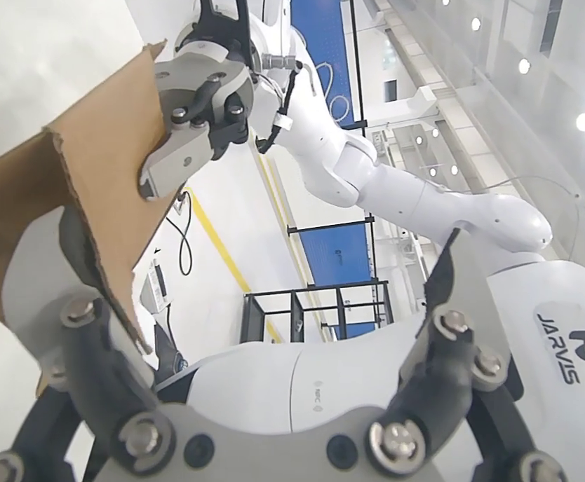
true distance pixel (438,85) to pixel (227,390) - 660 centimetres
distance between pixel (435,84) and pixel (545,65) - 185 centimetres
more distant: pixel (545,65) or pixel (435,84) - pixel (435,84)
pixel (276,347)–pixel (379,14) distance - 708 centimetres
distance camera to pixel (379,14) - 589 centimetres
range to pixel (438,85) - 577 centimetres
